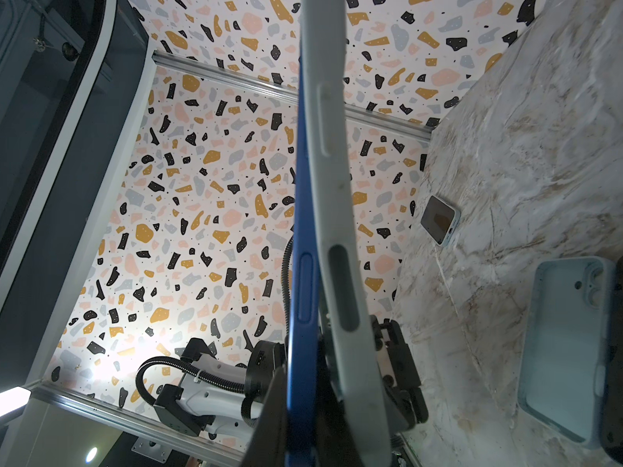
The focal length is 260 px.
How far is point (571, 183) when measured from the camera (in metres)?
0.303

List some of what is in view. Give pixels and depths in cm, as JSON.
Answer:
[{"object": "blue phone", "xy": [302, 263], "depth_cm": 6.9}, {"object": "empty pale blue case", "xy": [563, 347], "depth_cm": 26.1}, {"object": "pale grey-blue phone case", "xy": [340, 242], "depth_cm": 6.3}]

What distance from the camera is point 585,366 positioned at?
0.788 feet

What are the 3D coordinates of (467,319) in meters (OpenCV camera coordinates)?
(0.237, 0.123, 0.413)

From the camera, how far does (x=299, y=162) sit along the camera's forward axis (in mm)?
72

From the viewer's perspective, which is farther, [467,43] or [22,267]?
[22,267]

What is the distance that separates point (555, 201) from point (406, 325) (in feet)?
1.258

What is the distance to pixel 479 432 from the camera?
0.330 metres

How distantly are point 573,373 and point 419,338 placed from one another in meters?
0.301

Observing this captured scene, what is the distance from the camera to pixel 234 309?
80.5 cm

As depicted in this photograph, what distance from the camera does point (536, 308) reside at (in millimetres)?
299

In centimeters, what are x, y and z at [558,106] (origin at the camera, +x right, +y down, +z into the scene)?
(31.9, -15.5, 35.3)

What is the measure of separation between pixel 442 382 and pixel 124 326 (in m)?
0.874

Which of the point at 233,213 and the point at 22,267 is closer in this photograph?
the point at 233,213

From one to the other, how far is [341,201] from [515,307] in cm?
37.0

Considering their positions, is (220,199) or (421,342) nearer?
(421,342)

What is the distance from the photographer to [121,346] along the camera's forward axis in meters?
0.784

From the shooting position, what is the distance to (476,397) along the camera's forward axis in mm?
353
